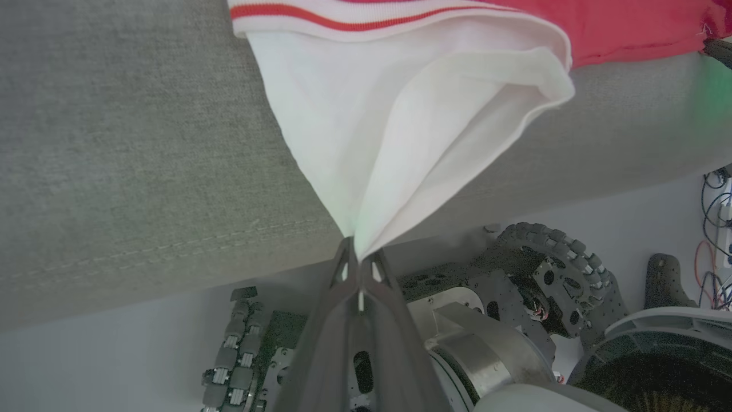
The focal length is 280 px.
**Question:** From this vantage point, how far off is pixel column 507, row 344?
(A) 31.0 cm
(B) 20.1 cm
**Answer:** A

**Question:** Compute the depth of pixel column 572, row 335 in camera coordinates.
(A) 21.3 cm
(B) 46.9 cm
**Answer:** B

**Question:** How long would a straight line from pixel column 507, row 344 to pixel column 257, row 83 be?
(A) 10.7 cm
(B) 35.5 cm
(C) 19.5 cm
(D) 64.7 cm
**Answer:** B

**Question:** Can you tell how far pixel column 140, row 28 is from the camera?
(A) 5.8 cm
(B) 1.8 cm
(C) 3.2 cm
(D) 10.5 cm
**Answer:** D

**Question:** Along the viewing direction, how far away is pixel column 257, row 83?
(A) 17.2 cm
(B) 11.9 cm
(C) 24.9 cm
**Answer:** B

**Question:** Estimate depth: pixel column 206, row 125.
(A) 11.8 cm
(B) 6.8 cm
**Answer:** A

**Question:** Pixel column 502, row 177 — depth?
(A) 20.6 cm
(B) 34.8 cm
**Answer:** A

